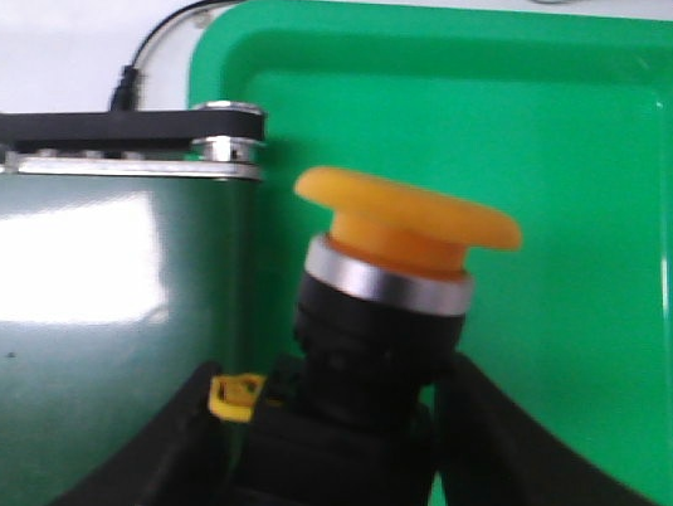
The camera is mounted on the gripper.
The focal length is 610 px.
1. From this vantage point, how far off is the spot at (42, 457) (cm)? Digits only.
19.9
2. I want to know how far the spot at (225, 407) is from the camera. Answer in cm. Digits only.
9.5
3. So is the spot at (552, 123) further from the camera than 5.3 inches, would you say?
yes
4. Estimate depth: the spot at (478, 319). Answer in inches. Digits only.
11.7
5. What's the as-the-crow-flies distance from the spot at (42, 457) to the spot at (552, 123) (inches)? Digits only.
10.4
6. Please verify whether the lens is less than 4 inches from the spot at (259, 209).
no
